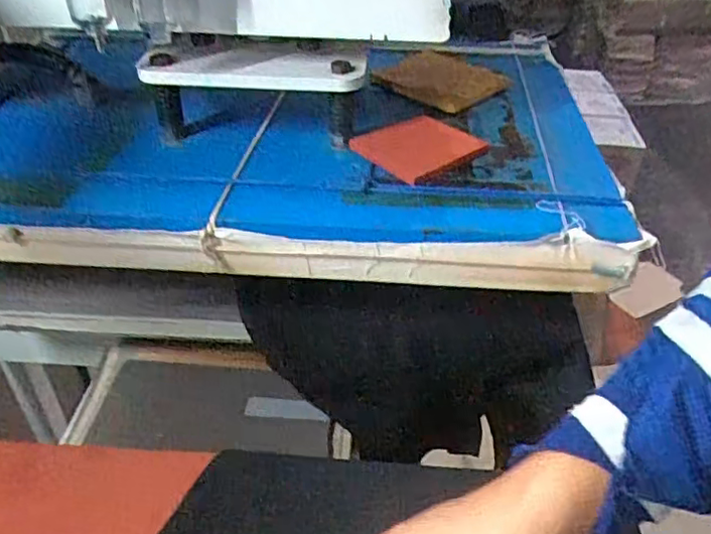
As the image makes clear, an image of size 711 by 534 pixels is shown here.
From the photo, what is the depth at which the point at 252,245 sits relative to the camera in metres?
0.470

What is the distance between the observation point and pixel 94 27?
0.473 metres

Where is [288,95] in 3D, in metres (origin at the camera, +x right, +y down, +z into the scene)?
(-0.054, -0.140, 0.512)

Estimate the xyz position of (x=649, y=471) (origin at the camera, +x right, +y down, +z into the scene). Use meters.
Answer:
(0.136, 0.095, 0.292)

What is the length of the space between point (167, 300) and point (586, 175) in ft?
1.231

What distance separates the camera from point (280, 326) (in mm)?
579

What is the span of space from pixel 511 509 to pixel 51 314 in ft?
1.513

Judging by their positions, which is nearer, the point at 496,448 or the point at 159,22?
the point at 159,22

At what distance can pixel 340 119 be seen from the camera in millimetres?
540

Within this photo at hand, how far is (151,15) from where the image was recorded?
1.541 feet

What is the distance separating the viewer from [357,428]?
0.649m

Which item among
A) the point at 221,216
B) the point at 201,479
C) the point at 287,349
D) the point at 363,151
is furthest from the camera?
the point at 287,349

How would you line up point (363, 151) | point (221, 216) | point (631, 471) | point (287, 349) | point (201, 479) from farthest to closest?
1. point (287, 349)
2. point (363, 151)
3. point (221, 216)
4. point (201, 479)
5. point (631, 471)

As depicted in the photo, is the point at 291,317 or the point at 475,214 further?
the point at 291,317

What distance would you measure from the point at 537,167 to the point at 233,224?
258 mm

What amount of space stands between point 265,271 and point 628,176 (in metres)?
1.306

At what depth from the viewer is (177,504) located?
39.7 centimetres

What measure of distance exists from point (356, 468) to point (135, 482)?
0.479ft

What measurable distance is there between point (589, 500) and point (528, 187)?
27.3 centimetres

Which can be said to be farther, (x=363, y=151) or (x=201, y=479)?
(x=363, y=151)

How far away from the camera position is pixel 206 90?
1.692 ft

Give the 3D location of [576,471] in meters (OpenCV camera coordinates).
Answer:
(0.103, 0.095, 0.294)

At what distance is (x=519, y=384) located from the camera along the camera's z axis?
0.609m
